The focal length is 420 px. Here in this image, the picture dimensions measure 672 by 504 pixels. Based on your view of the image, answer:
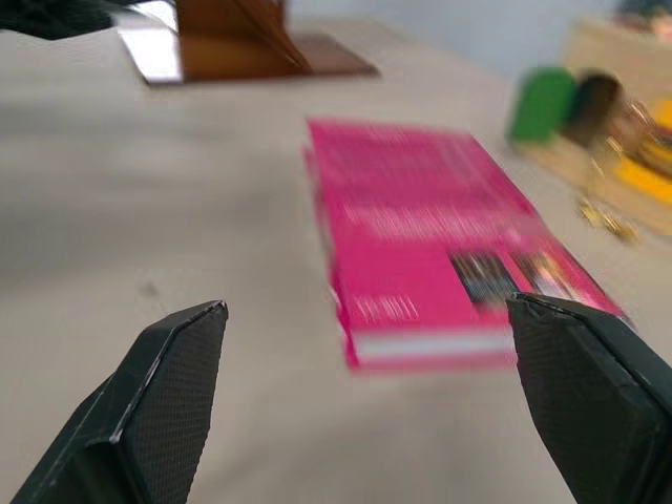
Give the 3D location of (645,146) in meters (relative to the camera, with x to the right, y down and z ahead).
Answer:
(0.249, -0.084, 0.324)

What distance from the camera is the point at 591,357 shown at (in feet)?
0.224

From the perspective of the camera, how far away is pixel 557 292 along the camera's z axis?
22.3cm

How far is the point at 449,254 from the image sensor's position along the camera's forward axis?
22.9 cm

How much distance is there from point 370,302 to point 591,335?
135 millimetres

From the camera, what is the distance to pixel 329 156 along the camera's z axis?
294 millimetres

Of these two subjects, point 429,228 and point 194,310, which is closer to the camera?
point 194,310

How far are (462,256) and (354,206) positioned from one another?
6.9cm

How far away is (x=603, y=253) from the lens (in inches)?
11.18

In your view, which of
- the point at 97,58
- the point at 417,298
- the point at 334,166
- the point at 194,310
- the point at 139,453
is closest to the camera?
the point at 139,453

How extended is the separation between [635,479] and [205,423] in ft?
0.248

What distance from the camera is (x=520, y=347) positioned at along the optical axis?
96mm

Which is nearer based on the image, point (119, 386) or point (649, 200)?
point (119, 386)

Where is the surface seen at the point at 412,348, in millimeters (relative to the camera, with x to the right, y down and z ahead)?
(39, 46, 198)

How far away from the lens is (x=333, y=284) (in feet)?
0.744

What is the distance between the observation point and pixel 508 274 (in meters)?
0.225

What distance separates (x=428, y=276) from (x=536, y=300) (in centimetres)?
12.7

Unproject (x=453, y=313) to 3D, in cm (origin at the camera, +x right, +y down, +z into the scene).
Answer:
(6.1, 3.0, 20.5)

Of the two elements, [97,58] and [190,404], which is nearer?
[190,404]

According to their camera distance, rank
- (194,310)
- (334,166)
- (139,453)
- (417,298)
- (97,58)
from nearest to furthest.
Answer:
(139,453) < (194,310) < (417,298) < (334,166) < (97,58)

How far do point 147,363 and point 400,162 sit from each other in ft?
0.855

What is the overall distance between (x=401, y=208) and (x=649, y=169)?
8.79 inches

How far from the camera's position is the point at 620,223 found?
31.2 centimetres
